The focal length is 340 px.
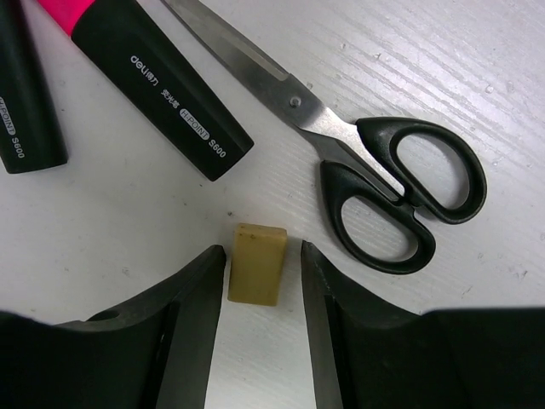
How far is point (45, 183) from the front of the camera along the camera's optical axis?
0.14 meters

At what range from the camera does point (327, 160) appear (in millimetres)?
138

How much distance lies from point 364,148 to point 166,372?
106 mm

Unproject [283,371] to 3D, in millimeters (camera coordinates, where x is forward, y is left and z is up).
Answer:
(165, -4, -81)

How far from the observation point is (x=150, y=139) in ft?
0.46

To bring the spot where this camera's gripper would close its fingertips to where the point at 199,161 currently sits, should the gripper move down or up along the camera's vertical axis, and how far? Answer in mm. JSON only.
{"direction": "up", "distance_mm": 37}

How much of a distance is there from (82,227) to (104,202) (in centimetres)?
1.6

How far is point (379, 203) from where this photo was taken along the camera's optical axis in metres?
0.14

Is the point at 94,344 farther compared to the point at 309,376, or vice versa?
the point at 309,376

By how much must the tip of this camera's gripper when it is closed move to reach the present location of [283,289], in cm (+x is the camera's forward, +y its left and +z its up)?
(0.6, -1.0, -1.9)

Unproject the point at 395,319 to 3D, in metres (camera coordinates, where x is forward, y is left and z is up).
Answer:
(0.066, -0.024, -0.022)

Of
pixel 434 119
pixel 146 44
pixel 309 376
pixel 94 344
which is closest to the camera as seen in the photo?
pixel 94 344

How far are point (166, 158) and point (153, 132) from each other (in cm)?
1.1

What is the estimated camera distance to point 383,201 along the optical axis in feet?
0.46

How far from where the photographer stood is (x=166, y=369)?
6.8 cm

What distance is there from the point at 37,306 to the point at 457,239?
196 mm

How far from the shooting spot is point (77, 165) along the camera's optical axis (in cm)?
14.2

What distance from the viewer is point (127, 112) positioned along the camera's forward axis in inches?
5.38

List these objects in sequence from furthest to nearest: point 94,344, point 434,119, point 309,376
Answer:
point 309,376 > point 434,119 > point 94,344

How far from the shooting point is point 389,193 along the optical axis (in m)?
0.14

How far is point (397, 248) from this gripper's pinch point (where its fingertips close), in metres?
0.06

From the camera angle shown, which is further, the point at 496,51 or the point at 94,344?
the point at 496,51

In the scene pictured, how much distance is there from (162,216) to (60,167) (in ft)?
0.15

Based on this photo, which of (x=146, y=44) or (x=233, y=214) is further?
(x=233, y=214)

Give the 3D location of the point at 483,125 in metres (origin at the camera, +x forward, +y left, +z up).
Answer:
(0.138, -0.087, 0.034)

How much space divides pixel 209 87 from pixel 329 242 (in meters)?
0.08

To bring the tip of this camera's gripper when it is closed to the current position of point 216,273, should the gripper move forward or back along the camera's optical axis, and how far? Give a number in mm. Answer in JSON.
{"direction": "back", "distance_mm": 25}
